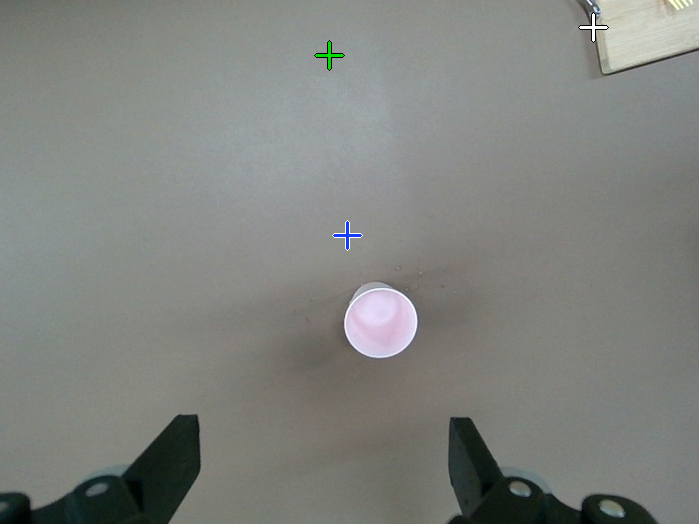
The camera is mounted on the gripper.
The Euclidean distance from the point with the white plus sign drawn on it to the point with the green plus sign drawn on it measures 30.3 centimeters.
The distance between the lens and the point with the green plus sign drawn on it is 47.3 centimeters.
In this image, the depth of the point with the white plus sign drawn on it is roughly 47.9 centimeters.
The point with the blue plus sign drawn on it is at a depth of 50.9 centimeters.
